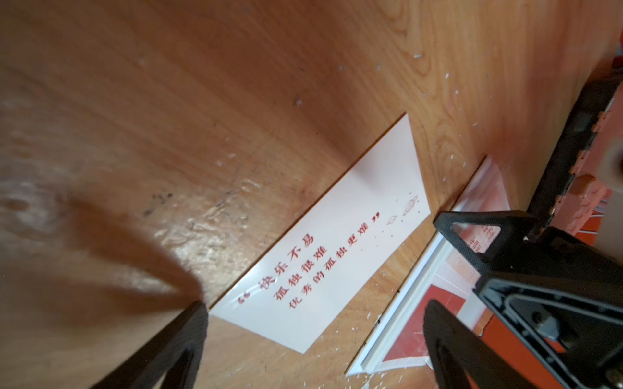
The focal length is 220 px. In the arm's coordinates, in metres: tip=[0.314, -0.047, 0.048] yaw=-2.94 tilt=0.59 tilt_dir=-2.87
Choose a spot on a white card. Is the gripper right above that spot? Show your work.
White card: at (306, 278)
Spot straight below the gripper: (285, 268)
Error right in the picture ≈ 0.013 m
Error up in the picture ≈ -0.014 m
Picture right, in the arm's axes = (cos(yaw), sin(yaw)) = (cos(-2.94), sin(-2.94)) = (-0.980, -0.200)
Picture up, in the arm's axes = (-sin(yaw), cos(yaw)) = (0.200, -0.980)
Move = error right × picture right + error up × picture up = 0.013 × (-0.980, -0.200) + (-0.014) × (0.200, -0.980) = (-0.016, 0.011) m
New position = tip + move = (0.314, -0.047) + (-0.016, 0.011) = (0.298, -0.036) m
Distance to move = √((-0.016)² + 0.011²) = 0.019 m
Lined up (within 0.02 m)? 0.019 < 0.02, so yes
